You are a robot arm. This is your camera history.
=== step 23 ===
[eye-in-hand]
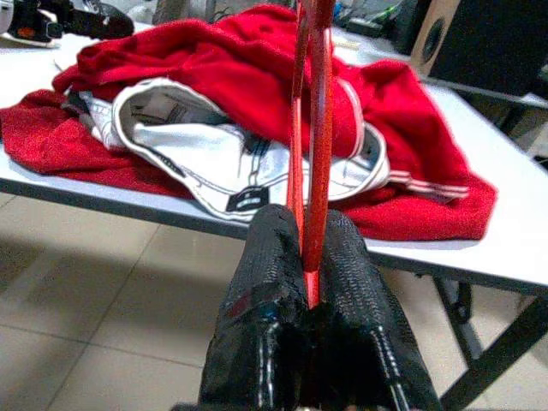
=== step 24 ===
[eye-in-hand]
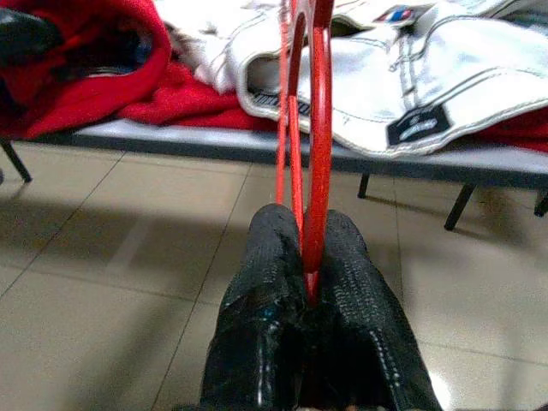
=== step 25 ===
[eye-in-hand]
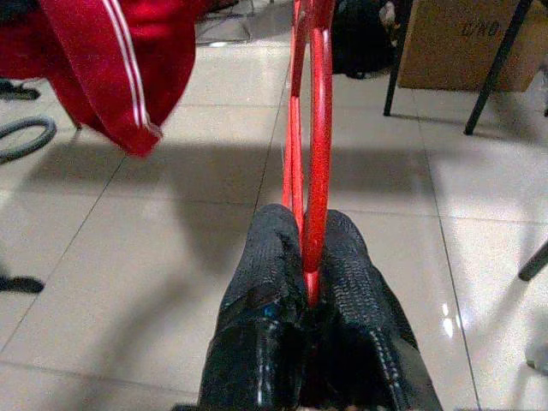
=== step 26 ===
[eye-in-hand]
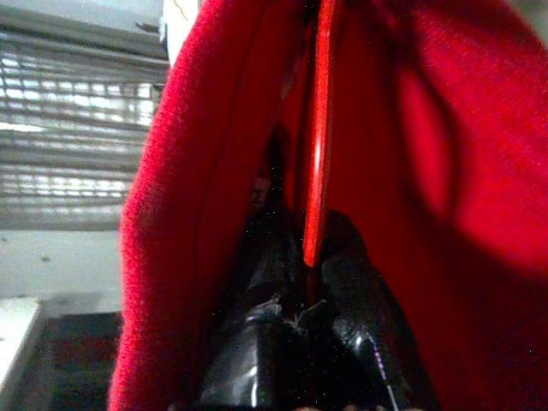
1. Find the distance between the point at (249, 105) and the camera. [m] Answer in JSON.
{"result_m": 0.076}
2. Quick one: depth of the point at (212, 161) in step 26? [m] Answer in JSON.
{"result_m": 0.068}
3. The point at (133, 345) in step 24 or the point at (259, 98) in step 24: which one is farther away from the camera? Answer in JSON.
{"result": "point at (133, 345) in step 24"}
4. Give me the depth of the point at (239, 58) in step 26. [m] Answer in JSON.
{"result_m": 0.071}
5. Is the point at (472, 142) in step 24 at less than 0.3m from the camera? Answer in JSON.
{"result": true}
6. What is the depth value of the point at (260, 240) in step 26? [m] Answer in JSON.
{"result_m": 0.069}
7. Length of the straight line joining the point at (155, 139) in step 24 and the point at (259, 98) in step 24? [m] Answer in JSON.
{"result_m": 0.078}
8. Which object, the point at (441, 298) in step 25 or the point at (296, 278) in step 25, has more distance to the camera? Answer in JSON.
{"result": "point at (441, 298) in step 25"}
